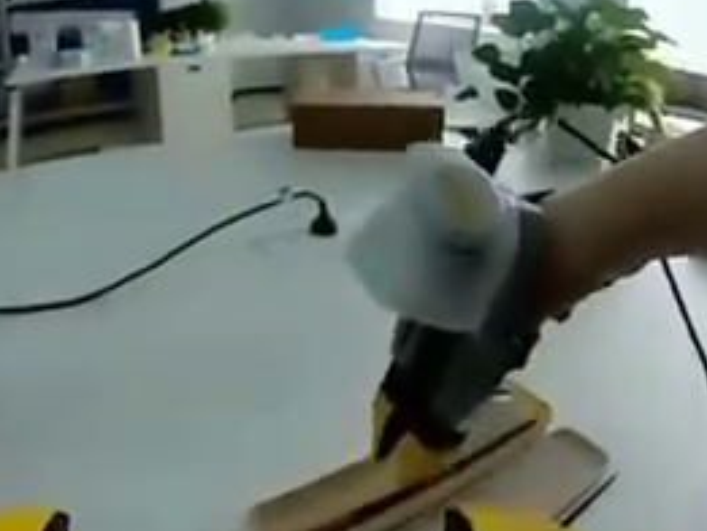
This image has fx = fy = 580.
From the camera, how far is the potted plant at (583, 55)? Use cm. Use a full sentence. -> The potted plant at (583, 55) is at a depth of 98.8 cm.
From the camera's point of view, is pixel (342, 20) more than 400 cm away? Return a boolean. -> True
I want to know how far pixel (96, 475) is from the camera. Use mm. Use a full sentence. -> Looking through the camera, pixel (96, 475) is about 355 mm away.
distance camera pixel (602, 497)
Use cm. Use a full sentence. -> Relative to the camera, pixel (602, 497) sits at a depth of 35.7 cm.
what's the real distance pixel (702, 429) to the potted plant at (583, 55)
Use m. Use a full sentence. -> The distance of pixel (702, 429) from the potted plant at (583, 55) is about 0.799 m.
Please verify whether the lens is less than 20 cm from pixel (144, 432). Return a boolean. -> False
